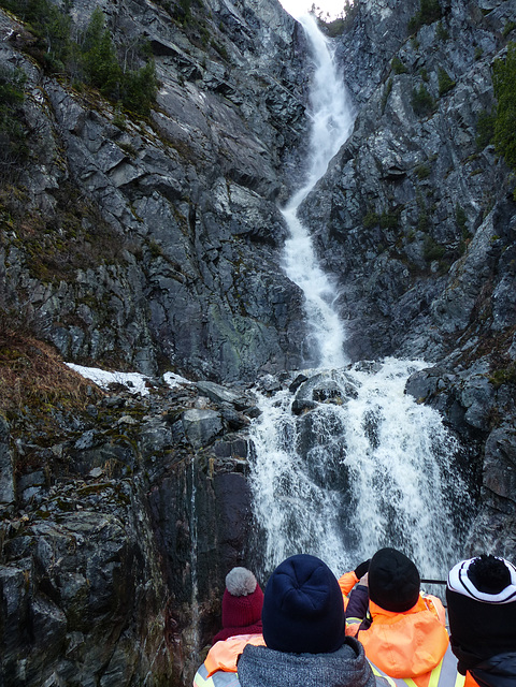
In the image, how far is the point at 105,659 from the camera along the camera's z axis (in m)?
6.87

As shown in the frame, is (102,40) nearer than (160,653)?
No

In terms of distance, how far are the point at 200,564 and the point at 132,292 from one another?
13.0 meters

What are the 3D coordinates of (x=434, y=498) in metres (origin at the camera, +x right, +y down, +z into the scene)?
(5.07, 4.45, 11.03)

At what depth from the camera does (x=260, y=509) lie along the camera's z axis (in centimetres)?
1093

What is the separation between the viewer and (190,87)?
111 ft

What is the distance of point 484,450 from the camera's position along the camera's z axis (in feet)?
35.4

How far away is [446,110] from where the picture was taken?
1021 inches

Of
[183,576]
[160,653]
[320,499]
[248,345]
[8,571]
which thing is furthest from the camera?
[248,345]

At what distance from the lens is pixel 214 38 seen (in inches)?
1629

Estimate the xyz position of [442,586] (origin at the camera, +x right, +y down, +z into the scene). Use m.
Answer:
(4.61, 6.09, 9.62)

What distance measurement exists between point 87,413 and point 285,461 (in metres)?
5.97

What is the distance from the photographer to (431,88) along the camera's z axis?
28359mm

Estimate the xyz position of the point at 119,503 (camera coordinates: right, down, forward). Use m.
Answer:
(-3.01, 3.50, 8.38)

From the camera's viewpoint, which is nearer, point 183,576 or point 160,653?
point 160,653

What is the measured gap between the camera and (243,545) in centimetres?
1030

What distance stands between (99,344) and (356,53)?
51497 millimetres

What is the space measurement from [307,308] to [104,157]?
15.0 meters

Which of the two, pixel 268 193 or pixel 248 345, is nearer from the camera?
pixel 248 345

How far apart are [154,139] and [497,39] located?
77.1 feet

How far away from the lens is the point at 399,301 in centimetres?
2355

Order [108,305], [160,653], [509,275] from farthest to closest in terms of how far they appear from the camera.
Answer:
[108,305], [509,275], [160,653]

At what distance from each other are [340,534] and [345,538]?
0.18 meters
